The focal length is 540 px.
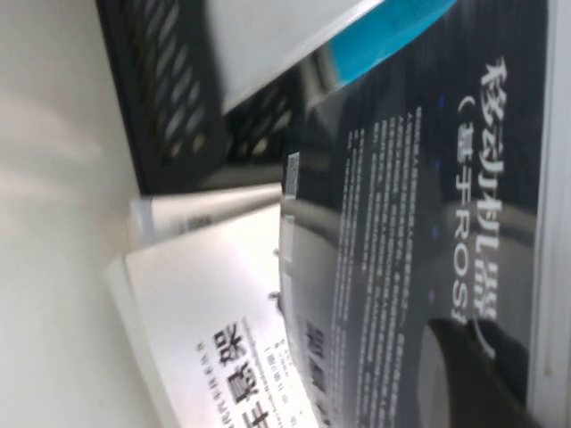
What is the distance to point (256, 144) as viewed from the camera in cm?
39.0

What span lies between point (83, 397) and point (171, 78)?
0.682 ft

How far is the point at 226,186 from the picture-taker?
0.40 m

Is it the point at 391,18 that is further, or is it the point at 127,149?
the point at 127,149

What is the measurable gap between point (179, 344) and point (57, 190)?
134mm

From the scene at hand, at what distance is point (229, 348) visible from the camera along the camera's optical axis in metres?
0.35

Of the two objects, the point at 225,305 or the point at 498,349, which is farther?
the point at 225,305

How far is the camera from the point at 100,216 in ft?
1.24

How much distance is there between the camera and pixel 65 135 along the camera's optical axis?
375mm

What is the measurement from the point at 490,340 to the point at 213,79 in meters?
0.25

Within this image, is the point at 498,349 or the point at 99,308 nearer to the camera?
the point at 498,349

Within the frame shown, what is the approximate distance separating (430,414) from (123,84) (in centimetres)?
33.7

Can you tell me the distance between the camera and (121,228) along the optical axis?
1.266 ft

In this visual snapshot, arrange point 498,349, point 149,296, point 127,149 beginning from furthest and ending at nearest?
point 127,149 > point 149,296 > point 498,349

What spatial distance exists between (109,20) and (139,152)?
3.73 inches

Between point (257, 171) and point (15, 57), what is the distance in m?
0.18

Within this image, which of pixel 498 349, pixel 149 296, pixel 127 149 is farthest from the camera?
pixel 127 149

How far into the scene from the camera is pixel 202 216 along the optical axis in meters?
0.36

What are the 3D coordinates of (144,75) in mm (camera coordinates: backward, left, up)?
(-360, 92, 97)

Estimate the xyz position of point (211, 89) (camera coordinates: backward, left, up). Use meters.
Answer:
(-0.320, 0.042, 0.078)

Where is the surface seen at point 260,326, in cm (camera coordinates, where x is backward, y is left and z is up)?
(-37.4, 1.5, -7.4)

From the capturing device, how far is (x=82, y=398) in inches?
13.31

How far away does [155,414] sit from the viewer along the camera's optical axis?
1.216ft
